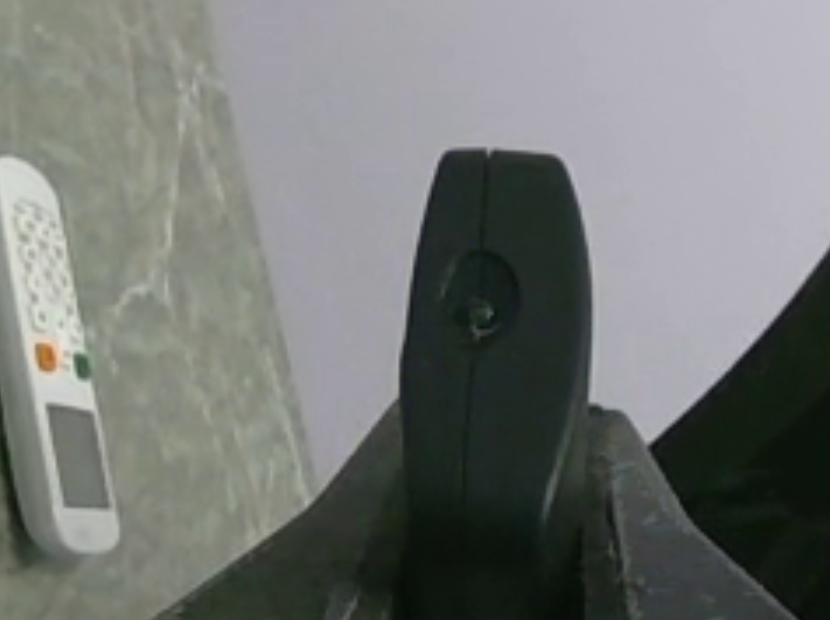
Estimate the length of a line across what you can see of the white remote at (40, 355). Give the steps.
True span: about 14.1 cm
Opposite edges: (5, 160), (76, 554)
Apparent span = sqrt((76 - 5)^2 + (554 - 160)^2) = 400 px
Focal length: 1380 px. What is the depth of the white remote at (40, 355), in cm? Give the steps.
Depth = focal length * true span / apparent span = 1380 * 14.1 / 400 = 48.6 cm
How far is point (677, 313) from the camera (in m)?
0.858
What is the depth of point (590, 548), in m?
0.102
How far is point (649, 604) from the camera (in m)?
0.091
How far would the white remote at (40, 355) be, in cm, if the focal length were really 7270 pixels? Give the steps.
Depth = focal length * true span / apparent span = 7270 * 14.1 / 400 = 256.3 cm
